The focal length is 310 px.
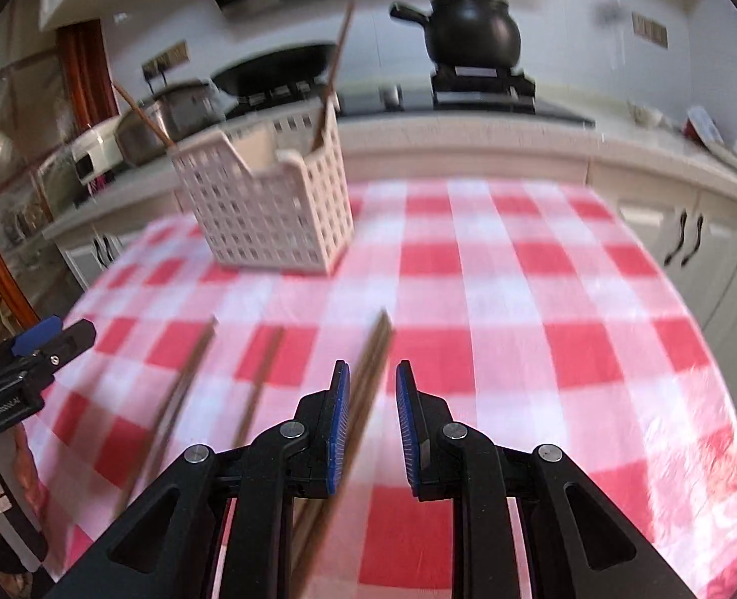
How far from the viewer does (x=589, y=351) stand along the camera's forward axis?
0.180m

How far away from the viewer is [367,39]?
0.696m

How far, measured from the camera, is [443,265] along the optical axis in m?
0.275

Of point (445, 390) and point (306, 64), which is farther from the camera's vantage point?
point (306, 64)

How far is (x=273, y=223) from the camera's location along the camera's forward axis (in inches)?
10.28

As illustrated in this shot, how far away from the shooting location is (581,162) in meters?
0.352

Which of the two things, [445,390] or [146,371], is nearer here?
[445,390]

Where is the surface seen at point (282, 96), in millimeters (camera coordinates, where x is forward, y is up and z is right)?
(556, 441, -189)

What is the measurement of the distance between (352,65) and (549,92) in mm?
631

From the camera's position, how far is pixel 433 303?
0.241 m

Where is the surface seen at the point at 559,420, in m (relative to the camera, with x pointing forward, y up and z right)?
(0.151, -0.073, 0.114)

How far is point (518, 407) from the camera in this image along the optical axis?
0.537 ft

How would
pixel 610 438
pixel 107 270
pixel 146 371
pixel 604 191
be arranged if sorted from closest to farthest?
pixel 610 438 < pixel 146 371 < pixel 604 191 < pixel 107 270

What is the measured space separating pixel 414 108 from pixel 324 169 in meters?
0.298

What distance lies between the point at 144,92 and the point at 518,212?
142.3cm

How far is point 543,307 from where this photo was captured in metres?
0.218

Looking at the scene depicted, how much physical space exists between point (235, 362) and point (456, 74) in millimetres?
625

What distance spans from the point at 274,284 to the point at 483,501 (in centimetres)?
26.8

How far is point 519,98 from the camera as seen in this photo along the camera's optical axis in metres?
0.467

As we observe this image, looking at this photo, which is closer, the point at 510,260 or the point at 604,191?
the point at 510,260

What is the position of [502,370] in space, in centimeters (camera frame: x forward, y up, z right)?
(18.6, -4.6, 8.7)

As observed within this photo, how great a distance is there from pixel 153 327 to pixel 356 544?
0.918 ft

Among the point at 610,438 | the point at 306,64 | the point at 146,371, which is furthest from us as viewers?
the point at 306,64
